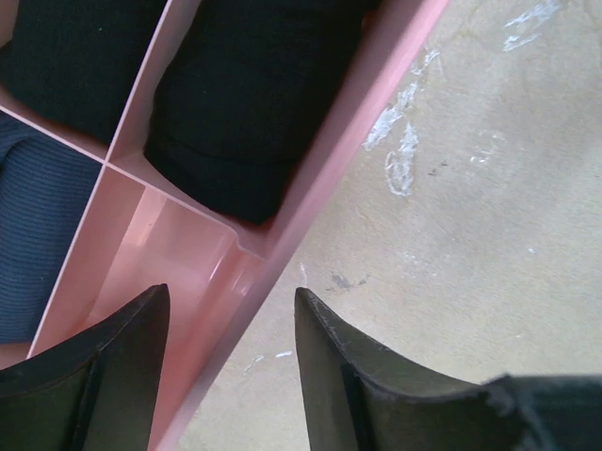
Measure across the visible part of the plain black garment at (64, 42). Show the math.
Real span ≈ 4.2 cm
Endpoints: (15, 23), (137, 71)
Apparent span = √((137 − 15)² + (71 − 23)²) = 131 px
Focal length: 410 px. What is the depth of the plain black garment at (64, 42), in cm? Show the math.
Depth = focal length × real span / apparent span = 410 × 4.2 / 131 = 13.1 cm
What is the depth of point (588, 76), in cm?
16.9
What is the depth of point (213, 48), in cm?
12.7
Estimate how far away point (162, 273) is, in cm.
21.7
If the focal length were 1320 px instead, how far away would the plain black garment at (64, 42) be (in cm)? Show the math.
Depth = focal length × real span / apparent span = 1320 × 4.2 / 131 = 42.3 cm
